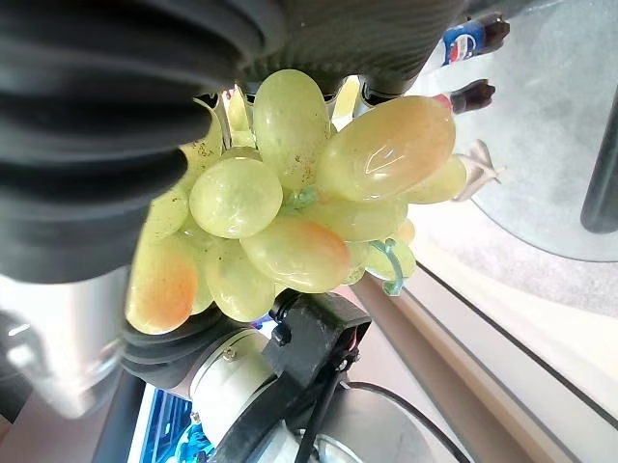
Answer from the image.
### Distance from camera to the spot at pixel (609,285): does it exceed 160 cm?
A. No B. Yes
A.

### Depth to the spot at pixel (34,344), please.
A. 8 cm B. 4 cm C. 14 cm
A.

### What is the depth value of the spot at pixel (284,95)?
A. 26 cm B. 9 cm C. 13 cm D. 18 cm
B.

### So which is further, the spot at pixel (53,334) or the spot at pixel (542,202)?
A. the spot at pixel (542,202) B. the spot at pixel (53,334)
A.

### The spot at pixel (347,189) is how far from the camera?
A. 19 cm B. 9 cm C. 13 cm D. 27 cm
B.

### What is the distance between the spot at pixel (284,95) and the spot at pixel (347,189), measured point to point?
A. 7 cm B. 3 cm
B.

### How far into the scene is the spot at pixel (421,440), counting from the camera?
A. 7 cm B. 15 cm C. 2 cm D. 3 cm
B.

